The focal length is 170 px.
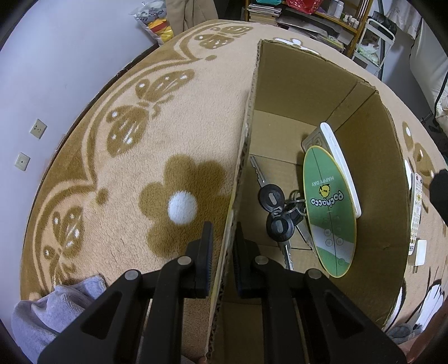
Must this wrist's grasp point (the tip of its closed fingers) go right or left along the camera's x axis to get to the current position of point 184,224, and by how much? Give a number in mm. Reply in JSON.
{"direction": "left", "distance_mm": 40}

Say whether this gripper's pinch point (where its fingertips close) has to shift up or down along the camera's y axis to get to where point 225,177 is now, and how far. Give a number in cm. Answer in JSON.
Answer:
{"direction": "up", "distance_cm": 4.1}

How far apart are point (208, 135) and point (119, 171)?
128 mm

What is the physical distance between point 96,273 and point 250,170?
235 mm

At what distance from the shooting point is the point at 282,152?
19.8 cm

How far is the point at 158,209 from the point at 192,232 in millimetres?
46

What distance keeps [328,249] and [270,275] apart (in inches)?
4.88

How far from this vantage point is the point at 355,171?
0.516 feet

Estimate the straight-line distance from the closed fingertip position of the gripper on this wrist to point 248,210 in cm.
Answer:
5.7

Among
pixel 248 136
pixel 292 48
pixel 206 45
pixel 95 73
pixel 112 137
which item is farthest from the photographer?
pixel 95 73

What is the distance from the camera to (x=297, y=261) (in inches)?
6.42

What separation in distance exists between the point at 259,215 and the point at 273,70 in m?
0.155

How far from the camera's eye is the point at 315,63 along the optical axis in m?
0.121

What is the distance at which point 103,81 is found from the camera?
29.15 inches

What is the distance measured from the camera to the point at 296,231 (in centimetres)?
17.3

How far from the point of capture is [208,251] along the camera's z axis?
0.289 ft

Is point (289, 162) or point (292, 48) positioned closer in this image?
point (292, 48)

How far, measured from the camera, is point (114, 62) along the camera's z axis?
27.99 inches

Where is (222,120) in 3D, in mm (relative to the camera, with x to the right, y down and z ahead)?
(1, -81, 216)

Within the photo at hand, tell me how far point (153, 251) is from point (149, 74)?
1.036 feet

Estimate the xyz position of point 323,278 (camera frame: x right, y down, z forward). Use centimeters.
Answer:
(4.7, 4.4, 6.1)

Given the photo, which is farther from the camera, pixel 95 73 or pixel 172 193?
pixel 95 73

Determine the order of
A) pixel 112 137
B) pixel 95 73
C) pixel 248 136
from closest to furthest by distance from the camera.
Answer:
pixel 248 136, pixel 112 137, pixel 95 73

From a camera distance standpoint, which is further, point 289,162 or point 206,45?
point 206,45

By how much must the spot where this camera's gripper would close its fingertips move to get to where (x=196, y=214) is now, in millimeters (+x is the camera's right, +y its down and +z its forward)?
(-26, -2, 49)

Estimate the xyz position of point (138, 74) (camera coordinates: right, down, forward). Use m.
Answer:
(-0.172, -0.225, 0.276)

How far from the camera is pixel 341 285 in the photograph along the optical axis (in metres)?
0.130
